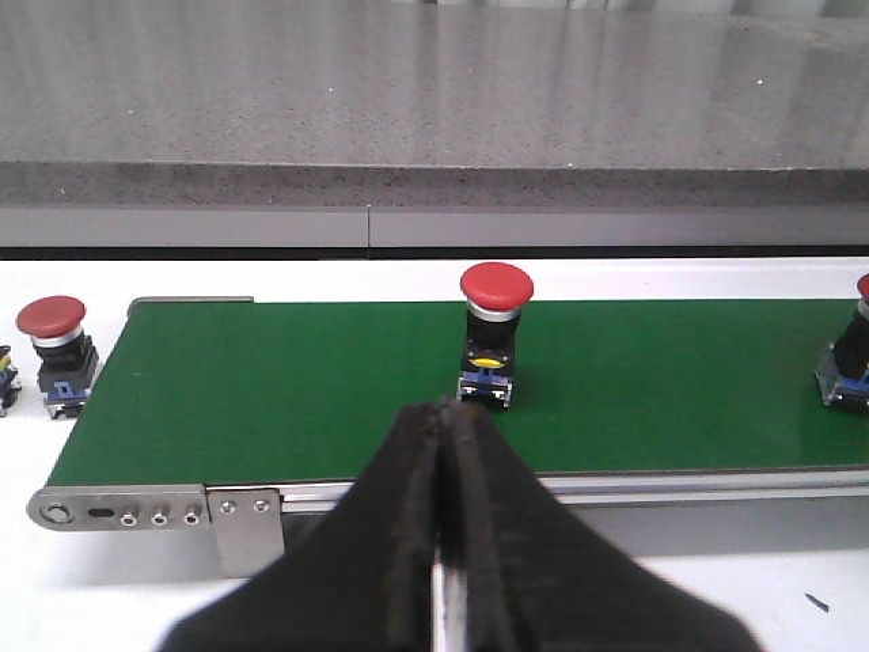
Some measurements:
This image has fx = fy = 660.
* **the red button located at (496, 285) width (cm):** 3.7
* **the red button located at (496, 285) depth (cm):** 33.9
